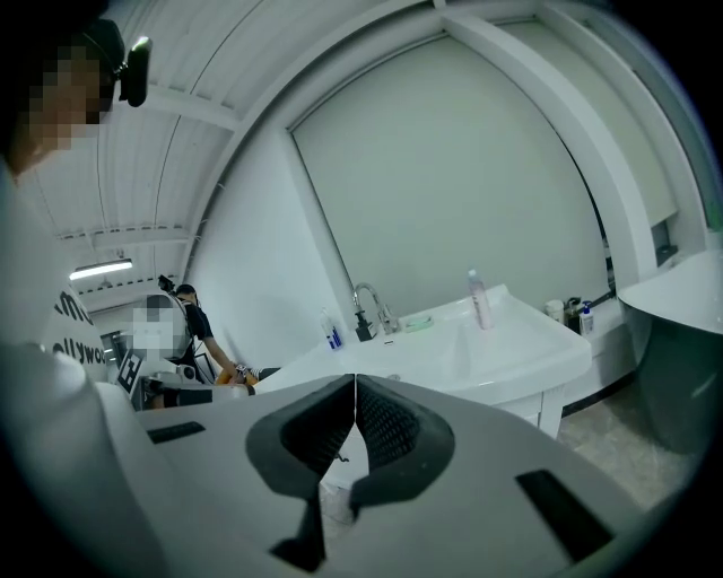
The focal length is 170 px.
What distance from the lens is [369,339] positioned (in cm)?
76.4

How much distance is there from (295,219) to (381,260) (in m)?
0.597

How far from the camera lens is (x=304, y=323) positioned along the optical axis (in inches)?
43.79

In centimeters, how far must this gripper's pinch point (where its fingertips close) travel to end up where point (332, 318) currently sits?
88.8

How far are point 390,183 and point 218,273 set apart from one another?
2.095 meters

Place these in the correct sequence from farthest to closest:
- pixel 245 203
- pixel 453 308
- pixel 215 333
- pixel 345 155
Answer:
1. pixel 215 333
2. pixel 245 203
3. pixel 345 155
4. pixel 453 308

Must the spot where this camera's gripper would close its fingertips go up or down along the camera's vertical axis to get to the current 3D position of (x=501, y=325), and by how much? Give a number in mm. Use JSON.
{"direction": "down", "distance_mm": 42}

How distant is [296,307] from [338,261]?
424 mm

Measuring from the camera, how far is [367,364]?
1.747 feet

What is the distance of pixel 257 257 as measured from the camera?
1265 millimetres

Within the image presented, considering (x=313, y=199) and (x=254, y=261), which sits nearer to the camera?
(x=313, y=199)

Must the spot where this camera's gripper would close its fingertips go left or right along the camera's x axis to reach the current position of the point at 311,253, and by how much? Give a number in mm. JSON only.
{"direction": "left", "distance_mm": 276}

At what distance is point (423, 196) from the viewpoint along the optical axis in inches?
31.97

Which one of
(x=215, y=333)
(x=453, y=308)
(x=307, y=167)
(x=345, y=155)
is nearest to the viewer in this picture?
(x=453, y=308)

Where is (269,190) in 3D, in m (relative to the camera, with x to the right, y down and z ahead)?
(-0.671, -0.756, 1.084)

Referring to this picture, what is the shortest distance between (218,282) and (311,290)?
5.297 ft

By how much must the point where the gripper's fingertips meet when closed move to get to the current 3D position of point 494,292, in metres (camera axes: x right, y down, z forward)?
(0.534, -0.046, 0.459)

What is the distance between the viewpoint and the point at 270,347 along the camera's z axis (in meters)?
1.390

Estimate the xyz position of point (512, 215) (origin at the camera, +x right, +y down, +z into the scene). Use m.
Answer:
(0.753, -0.375, 0.633)

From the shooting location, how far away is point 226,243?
4.980 feet

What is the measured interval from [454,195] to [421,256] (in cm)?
36.5

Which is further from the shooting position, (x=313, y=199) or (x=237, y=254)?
(x=237, y=254)

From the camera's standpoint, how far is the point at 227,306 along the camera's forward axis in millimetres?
1701

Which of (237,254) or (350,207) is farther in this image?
(237,254)

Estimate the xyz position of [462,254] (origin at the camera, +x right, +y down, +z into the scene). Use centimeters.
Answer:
(52.7, -18.7, 78.5)

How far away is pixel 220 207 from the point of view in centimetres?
150.8

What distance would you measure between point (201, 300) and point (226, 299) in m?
1.239
